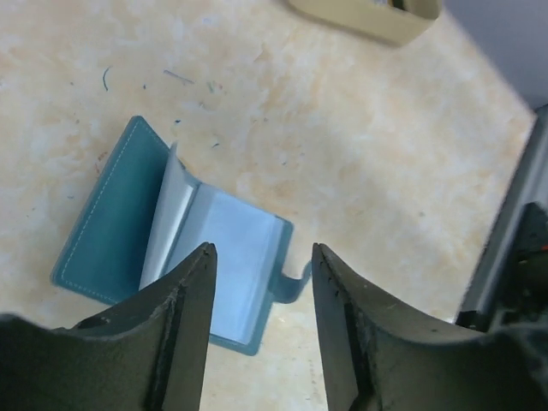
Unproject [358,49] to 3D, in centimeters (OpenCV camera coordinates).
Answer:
(8.9, -16.6, 39.5)

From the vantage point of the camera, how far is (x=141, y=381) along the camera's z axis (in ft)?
0.20

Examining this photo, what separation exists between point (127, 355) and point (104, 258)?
0.501ft

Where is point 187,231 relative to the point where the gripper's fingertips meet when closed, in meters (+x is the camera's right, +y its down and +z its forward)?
(-0.055, -0.001, 0.104)

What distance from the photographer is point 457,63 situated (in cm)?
47.1

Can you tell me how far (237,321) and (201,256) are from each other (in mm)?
143

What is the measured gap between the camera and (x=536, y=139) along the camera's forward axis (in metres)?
0.51

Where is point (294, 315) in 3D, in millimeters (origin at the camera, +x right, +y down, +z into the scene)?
(15, 84, 283)

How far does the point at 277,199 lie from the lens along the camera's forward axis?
30.3cm

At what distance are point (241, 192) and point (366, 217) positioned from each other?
0.12 metres

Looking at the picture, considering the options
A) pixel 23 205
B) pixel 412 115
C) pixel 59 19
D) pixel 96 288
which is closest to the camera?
pixel 96 288

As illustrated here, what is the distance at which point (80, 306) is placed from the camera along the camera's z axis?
221mm

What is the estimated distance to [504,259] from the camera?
399mm

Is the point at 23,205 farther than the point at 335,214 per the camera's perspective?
No

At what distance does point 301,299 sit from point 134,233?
0.465 ft

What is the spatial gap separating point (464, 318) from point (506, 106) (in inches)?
11.92

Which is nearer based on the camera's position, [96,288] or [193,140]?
[96,288]

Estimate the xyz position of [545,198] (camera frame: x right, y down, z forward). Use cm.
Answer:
(34.2, -0.9, 47.3)

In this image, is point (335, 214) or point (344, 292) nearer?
point (344, 292)

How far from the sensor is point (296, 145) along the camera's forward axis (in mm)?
326

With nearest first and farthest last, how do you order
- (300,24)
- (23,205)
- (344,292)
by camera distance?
1. (344,292)
2. (23,205)
3. (300,24)

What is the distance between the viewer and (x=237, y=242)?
26.8 centimetres

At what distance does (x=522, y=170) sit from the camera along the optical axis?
47.7 centimetres

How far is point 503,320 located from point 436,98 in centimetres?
25.1

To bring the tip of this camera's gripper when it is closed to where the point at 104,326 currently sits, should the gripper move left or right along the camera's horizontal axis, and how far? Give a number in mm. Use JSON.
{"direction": "left", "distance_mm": 27}

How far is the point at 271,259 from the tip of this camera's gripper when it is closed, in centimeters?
13.0

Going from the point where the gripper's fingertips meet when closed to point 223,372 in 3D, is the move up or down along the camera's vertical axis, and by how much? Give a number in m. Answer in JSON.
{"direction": "down", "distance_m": 0.094}
